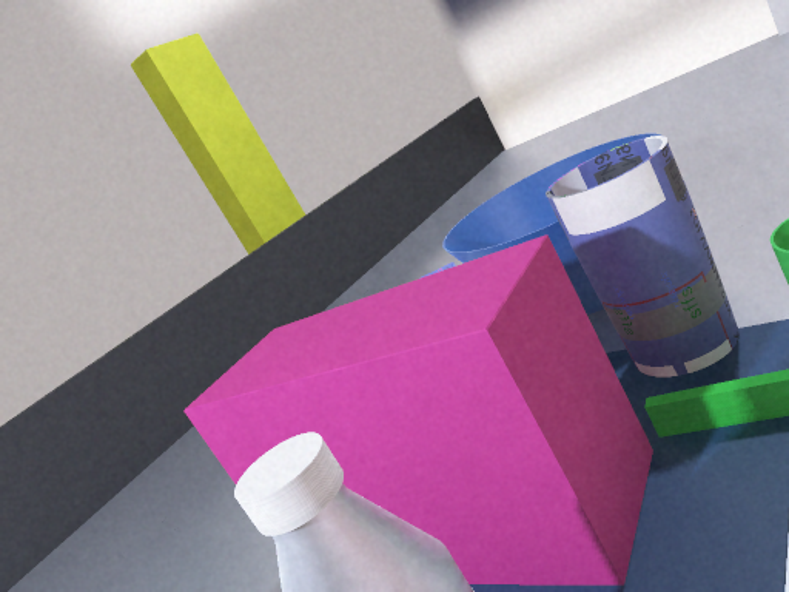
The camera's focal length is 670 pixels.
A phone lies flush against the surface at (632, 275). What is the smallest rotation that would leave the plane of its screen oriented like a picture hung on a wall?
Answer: 2°
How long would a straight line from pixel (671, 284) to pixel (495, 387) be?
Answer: 19.6 cm
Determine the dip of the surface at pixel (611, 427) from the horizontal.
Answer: 90°
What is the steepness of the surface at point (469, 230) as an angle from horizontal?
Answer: 64°
